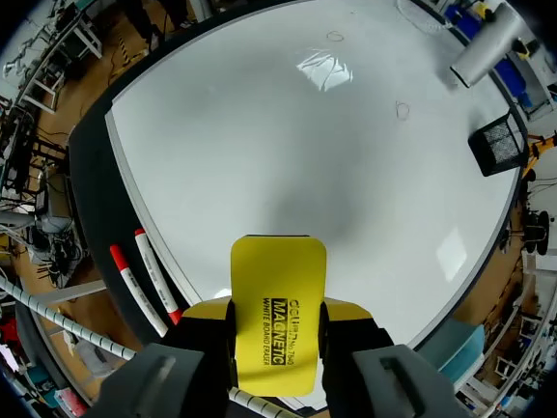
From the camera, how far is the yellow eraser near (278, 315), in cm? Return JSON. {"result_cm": 9.0}
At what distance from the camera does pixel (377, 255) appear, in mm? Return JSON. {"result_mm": 198}
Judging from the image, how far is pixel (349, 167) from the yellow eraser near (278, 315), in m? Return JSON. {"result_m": 0.172}
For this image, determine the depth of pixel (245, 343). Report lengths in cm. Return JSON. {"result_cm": 8.7}
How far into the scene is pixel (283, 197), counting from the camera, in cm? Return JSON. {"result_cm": 20.7}
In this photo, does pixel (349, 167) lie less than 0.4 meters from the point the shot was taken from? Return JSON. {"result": true}
